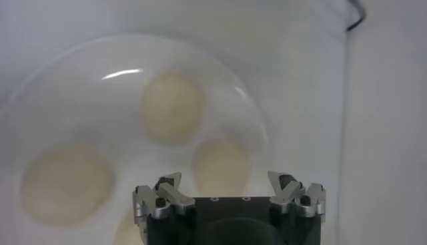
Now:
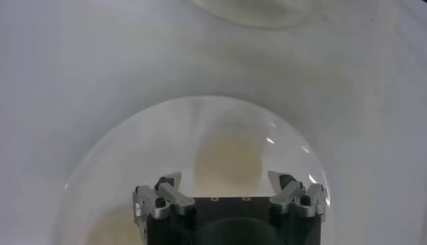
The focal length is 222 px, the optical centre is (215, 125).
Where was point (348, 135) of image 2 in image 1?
[278, 83]
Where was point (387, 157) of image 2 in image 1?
[310, 104]
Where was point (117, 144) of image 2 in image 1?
[61, 76]
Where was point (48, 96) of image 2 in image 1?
out of view
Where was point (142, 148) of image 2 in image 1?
[88, 82]
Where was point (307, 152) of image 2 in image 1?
[244, 91]
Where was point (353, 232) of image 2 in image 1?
[288, 167]
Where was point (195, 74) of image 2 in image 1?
[140, 19]
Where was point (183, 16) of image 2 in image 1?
out of view
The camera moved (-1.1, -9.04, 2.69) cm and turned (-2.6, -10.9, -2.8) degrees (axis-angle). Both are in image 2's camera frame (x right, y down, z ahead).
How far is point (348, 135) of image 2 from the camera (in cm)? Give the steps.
Same point in image 1: (278, 83)
Lens distortion: small
With the camera's turn undone = (278, 83) rotated by (2.6, 10.9, 2.8) degrees = (330, 73)
Disparity in y = 73 - 135 = -62 px
Pixels from centre = 73 - 125 = -52 px
Depth = (focal length * move down - pixels from centre * move ahead) / disparity = (222 * (-9.04) - (-52) * 2.69) / (-62) = (-2006.88 - (-139.88)) / (-62) = -1867 / (-62) = 30.1 cm
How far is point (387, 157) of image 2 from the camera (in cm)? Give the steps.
Same point in image 1: (310, 104)
Lens distortion: small
With the camera's turn undone = (310, 104) rotated by (2.6, 10.9, 2.8) degrees = (367, 97)
Disparity in y = 97 - 157 = -60 px
Pixels from centre = 97 - 125 = -28 px
Depth = (focal length * move down - pixels from centre * move ahead) / disparity = (222 * (-9.04) - (-28) * 2.69) / (-60) = (-2006.88 - (-75.32)) / (-60) = -1931.56 / (-60) = 32.2 cm
